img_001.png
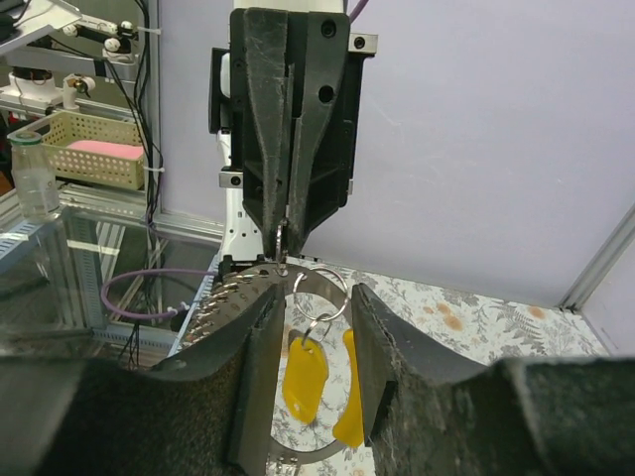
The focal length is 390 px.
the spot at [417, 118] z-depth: 0.739 metres.
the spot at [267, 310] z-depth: 0.113 metres.
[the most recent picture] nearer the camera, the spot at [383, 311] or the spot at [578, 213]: The spot at [383, 311].
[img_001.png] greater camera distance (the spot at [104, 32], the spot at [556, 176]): The spot at [104, 32].
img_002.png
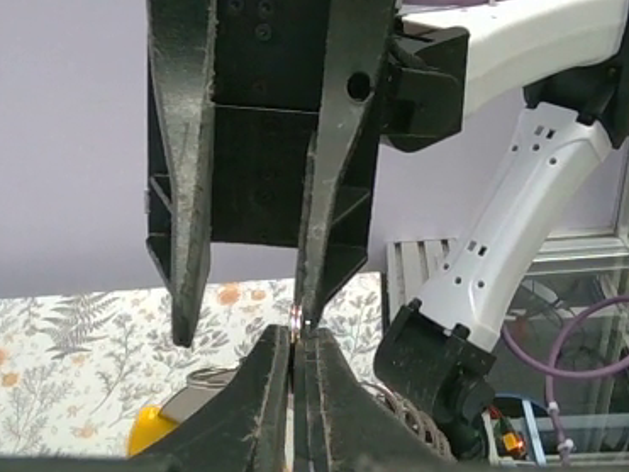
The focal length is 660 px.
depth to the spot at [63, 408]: 0.702 metres.
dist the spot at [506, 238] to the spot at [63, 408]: 0.497 metres.
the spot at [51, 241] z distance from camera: 0.885 metres.
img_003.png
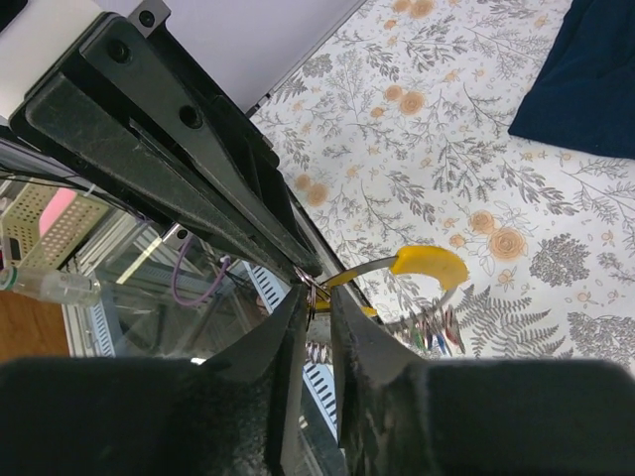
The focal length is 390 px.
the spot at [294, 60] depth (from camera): 0.784 metres.
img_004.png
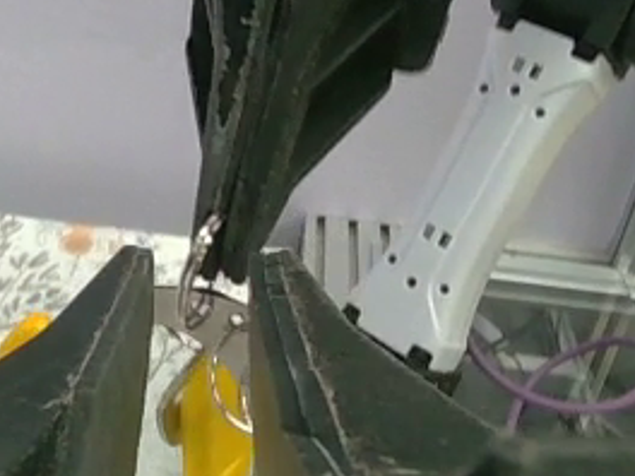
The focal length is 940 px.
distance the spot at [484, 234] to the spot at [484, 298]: 0.334 metres.
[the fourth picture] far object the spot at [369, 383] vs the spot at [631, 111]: The spot at [631, 111].
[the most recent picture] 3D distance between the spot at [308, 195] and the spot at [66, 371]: 0.786 metres.
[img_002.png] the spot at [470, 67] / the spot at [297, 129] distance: 0.187 metres.
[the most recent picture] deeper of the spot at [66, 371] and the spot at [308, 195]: The spot at [308, 195].
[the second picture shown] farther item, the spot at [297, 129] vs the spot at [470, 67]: The spot at [470, 67].
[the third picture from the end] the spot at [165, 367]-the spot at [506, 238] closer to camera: The spot at [506, 238].
